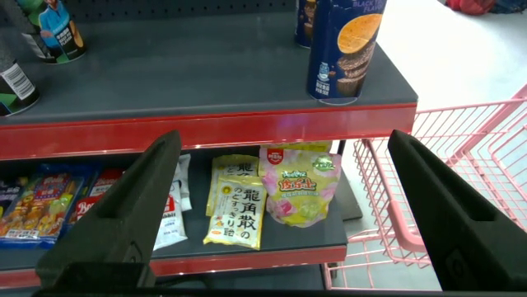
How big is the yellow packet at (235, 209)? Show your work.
True size ≈ 17.8 cm
Opposite edges: (231, 244), (240, 176)
Apparent size = √((240 - 231)² + (244 - 176)²) = 69 px
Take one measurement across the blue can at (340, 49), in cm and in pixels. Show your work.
True size ≈ 6.2 cm
Opposite edges: (311, 45), (372, 54)
Apparent size = √((372 - 311)² + (54 - 45)²) = 62 px
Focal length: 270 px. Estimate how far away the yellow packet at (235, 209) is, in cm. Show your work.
Depth = focal length · true size / apparent size = 270 · 17.8 / 69 = 69.7 cm
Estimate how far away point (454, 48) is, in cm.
206.2
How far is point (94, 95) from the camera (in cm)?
33.6
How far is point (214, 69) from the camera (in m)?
0.375
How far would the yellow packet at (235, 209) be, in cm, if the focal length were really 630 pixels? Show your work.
Depth = focal length · true size / apparent size = 630 · 17.8 / 69 = 162.5 cm
